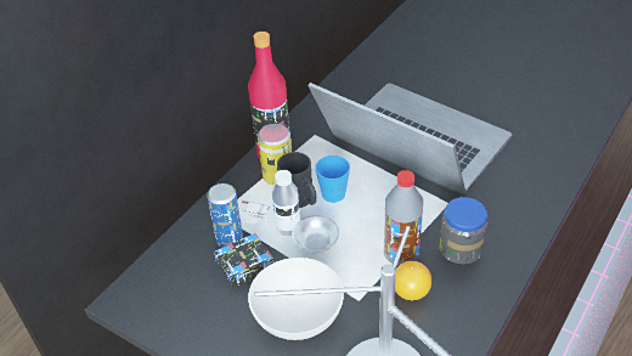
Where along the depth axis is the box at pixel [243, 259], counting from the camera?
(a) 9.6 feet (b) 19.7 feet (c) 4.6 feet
(c)
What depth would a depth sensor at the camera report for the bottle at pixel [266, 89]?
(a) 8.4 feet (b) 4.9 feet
(b)
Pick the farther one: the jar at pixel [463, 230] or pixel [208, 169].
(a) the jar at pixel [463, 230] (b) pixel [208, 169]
(b)
